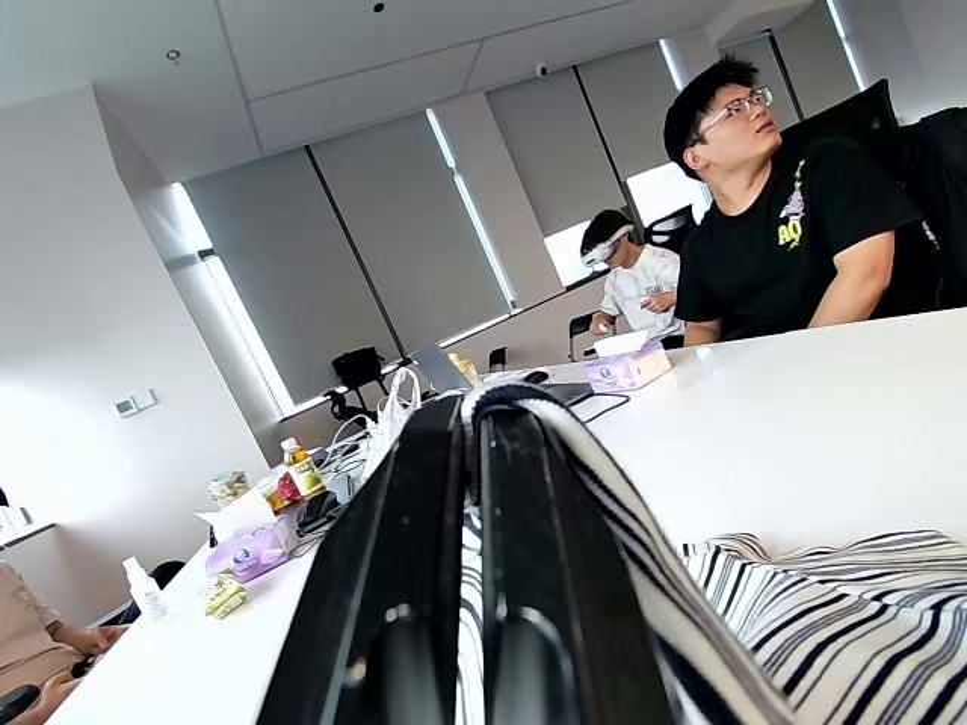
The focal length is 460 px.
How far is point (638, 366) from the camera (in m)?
0.84
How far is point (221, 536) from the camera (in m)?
0.78
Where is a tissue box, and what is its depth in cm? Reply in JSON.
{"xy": [250, 552], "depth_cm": 74.8}
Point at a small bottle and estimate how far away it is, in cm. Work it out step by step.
Position in the image: (144, 591)
Edge pixels: (130, 557), (159, 620)
Size in pixels = sqrt((159 - 130)^2 + (620 - 557)^2) = 69 px
Actual size: about 10.9 cm
Depth = focal length * actual size / size in pixels = 460 * 10.9 / 69 = 72.7 cm
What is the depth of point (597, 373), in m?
0.91
